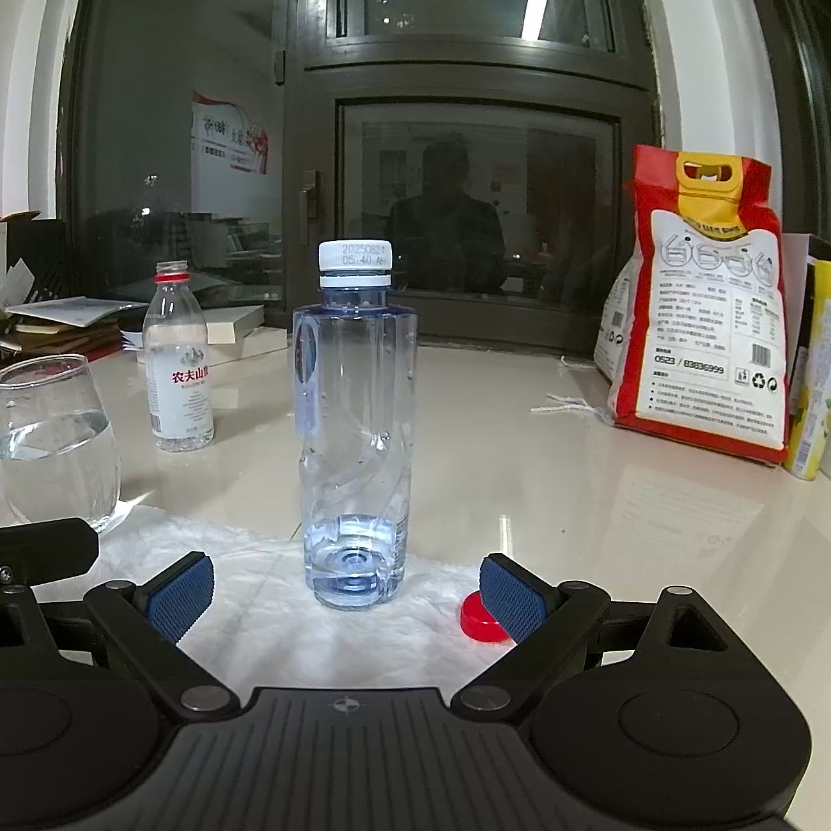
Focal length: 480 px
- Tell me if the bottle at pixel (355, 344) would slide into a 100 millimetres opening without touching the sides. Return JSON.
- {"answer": true}
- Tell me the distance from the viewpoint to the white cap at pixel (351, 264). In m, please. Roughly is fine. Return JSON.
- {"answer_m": 0.19}
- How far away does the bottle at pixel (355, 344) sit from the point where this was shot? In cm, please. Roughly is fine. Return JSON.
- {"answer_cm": 20}
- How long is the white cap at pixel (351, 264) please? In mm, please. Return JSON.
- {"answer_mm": 31}
